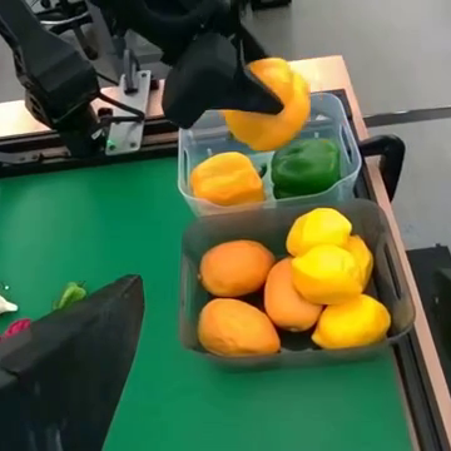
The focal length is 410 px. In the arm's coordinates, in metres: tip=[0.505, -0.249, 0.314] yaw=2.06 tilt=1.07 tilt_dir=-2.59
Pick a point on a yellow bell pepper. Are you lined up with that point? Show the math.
Yellow bell pepper: at (292, 93)
Going straight down, the gripper lands: below the picture
Offset right in the picture: about 0.024 m
Offset up in the picture: about 0.255 m
Picture right, in the arm's axes = (cos(yaw), sin(yaw)) = (cos(2.06), sin(2.06)) = (-0.470, 0.883)
Picture up, in the arm's axes = (-sin(yaw), cos(yaw)) = (-0.883, -0.470)
Move = offset right * picture right + offset up * picture up = 0.024 * (-0.470, 0.883) + 0.255 * (-0.883, -0.470) = (-0.236, -0.099) m
New position = tip + move = (0.505, -0.249) + (-0.236, -0.099) = (0.269, -0.348) m
Length of the move = sqrt((-0.236)^2 + (-0.099)^2) = 0.256 m
Lined up (within 0.02 m)? 0.256 >= 0.02, so no
